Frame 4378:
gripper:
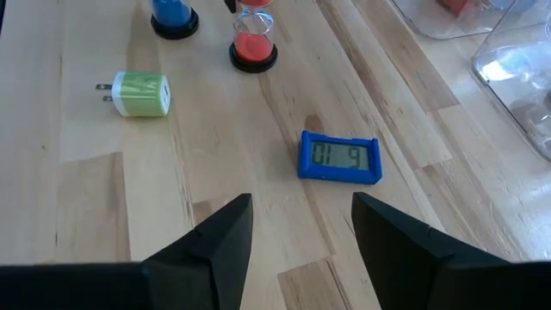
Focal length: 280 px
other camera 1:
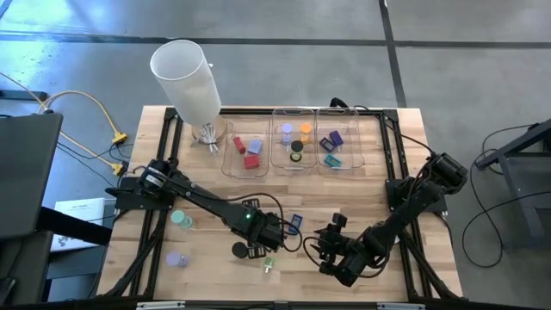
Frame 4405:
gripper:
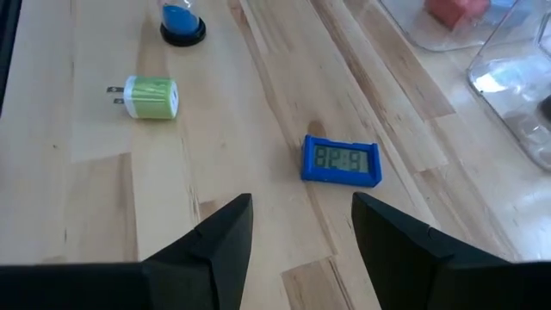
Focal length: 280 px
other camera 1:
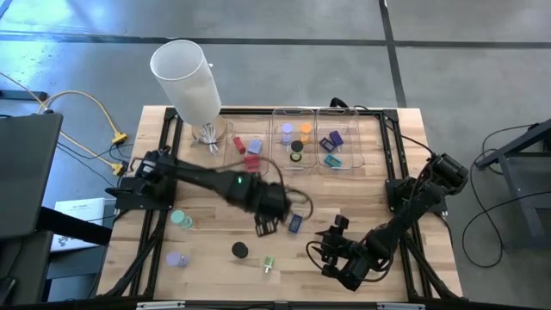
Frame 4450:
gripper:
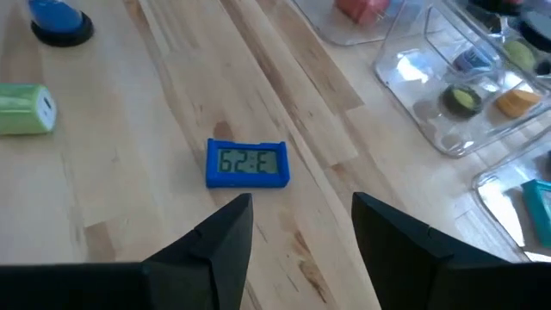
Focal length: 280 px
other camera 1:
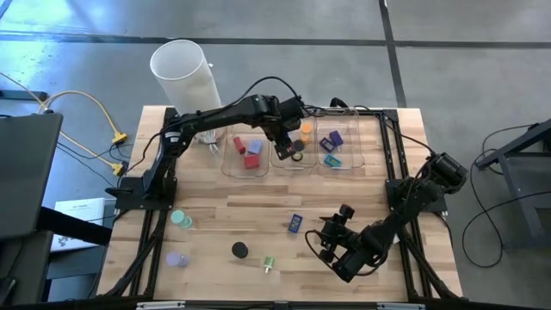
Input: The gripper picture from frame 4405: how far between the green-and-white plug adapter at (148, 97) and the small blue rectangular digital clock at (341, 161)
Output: 16.0 centimetres.
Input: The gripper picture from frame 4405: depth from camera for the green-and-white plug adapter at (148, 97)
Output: 21.6 centimetres.
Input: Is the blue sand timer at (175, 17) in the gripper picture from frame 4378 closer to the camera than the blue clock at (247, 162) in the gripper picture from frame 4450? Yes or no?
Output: No.
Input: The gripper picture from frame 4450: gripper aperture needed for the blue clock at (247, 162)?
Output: 3.4 centimetres.
